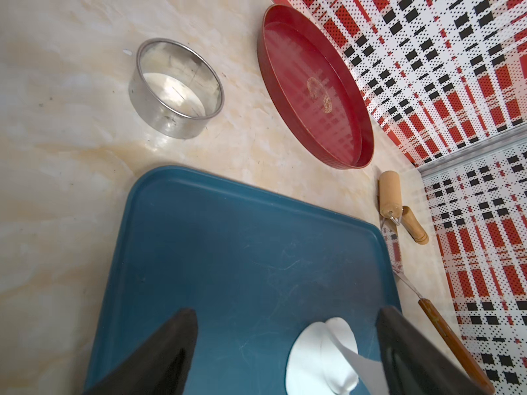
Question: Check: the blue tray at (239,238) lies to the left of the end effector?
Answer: yes

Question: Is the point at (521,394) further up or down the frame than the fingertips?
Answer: down

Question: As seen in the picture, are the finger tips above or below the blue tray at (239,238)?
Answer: below

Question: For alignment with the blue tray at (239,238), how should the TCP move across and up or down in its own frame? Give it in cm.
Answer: left: 4.1 cm; down: 3.7 cm

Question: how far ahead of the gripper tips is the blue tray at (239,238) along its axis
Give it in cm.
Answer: around 10.2 cm

